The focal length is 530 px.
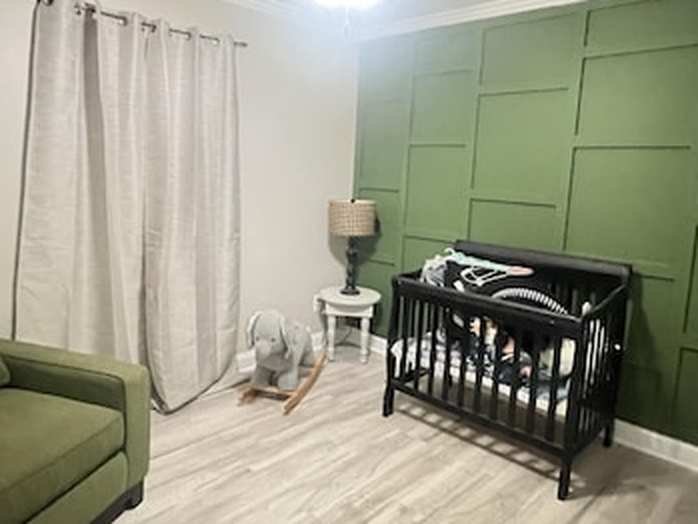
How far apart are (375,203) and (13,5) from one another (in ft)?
7.80

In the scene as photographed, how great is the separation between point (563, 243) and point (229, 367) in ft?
6.74

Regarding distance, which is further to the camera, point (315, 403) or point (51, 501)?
point (315, 403)

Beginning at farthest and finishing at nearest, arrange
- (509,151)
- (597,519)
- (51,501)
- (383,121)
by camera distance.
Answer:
(383,121) > (509,151) > (597,519) > (51,501)

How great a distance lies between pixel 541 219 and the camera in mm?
2977

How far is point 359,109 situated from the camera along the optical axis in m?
3.80

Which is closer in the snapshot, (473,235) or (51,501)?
(51,501)

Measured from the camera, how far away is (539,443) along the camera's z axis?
2.43 m

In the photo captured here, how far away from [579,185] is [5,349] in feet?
9.18

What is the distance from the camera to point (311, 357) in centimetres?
318

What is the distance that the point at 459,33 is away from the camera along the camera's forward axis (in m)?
3.20

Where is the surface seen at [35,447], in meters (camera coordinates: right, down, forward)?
(-0.98, 0.57, 1.64)

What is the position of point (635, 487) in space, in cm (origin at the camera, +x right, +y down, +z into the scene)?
(125, 98, 242)

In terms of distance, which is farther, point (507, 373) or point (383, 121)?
point (383, 121)

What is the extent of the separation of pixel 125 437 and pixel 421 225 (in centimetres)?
225

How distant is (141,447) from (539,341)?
1694mm

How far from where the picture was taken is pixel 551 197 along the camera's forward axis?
115 inches

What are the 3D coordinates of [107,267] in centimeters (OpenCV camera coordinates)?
(-124, 2, 266)

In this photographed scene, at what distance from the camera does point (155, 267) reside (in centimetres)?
278

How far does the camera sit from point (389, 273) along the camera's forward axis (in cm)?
381

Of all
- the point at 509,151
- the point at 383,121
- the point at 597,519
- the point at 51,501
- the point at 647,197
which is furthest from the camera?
the point at 383,121

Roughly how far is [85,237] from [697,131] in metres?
2.94

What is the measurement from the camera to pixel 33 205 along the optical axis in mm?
2369
